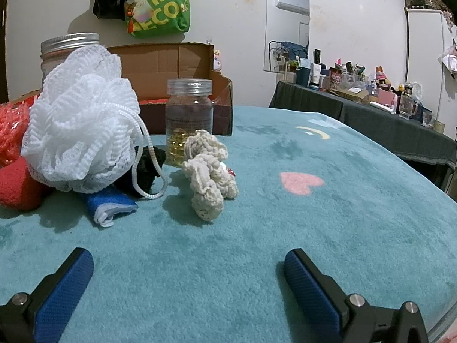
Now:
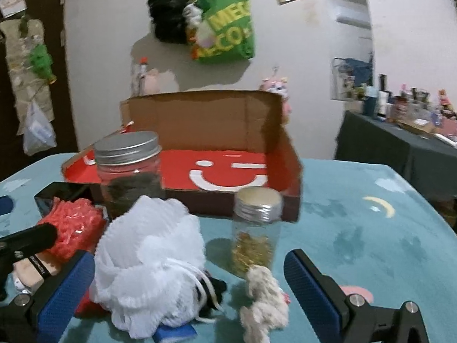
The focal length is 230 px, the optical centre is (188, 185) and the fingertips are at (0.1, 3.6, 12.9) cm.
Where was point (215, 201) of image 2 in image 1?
[149, 116]
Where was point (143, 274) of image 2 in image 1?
[80, 103]
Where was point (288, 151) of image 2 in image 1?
[217, 76]
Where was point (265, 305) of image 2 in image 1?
[209, 156]
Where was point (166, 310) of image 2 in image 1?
[101, 143]
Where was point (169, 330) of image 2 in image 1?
[106, 195]
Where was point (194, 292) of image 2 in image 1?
[130, 138]
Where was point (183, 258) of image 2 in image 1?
[120, 103]
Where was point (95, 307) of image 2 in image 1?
[30, 189]
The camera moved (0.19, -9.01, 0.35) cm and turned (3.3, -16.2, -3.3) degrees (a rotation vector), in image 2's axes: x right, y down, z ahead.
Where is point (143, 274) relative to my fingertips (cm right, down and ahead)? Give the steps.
Match in image 1: (80, 103)
Lens distortion: too large to triangulate
Estimated depth ≈ 11.6 cm
Right of the camera ≈ -2.4 cm
Down from the camera ≈ 4.8 cm
From the fingertips = (right, down, depth) - fingertips = (-2.4, 4.8, 11.6) - (0.1, 3.6, 12.9) = (-2.5, 1.2, -1.3) cm
If I closed now, would that point be between the fingertips? maybe
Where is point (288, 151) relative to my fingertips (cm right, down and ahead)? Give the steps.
Match in image 1: (217, 76)
Lens distortion: too large to triangulate
Estimated depth ≈ 32.5 cm
Right of the camera ≈ 15.2 cm
Down from the camera ≈ -5.3 cm
From the fingertips = (right, down, depth) - fingertips = (15.2, -5.3, 32.5) - (0.1, 3.6, 12.9) = (15.1, -8.9, 19.6) cm
If I closed now, would that point be between the fingertips? no
